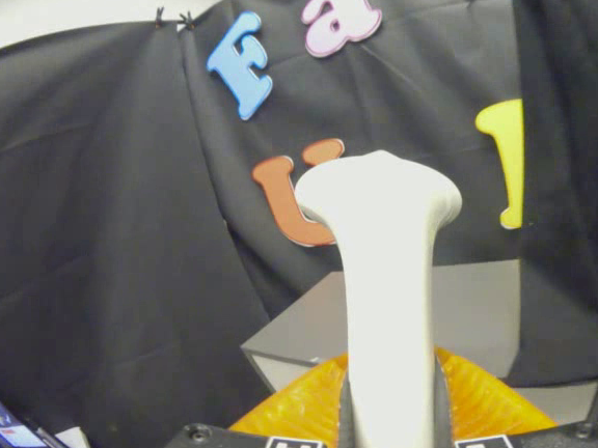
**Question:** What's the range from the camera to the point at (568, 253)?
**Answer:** approx. 9.9 in

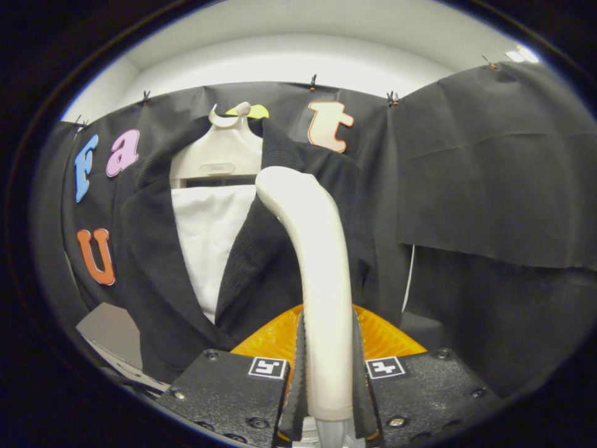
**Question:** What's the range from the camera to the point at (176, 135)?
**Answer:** approx. 8.3 in

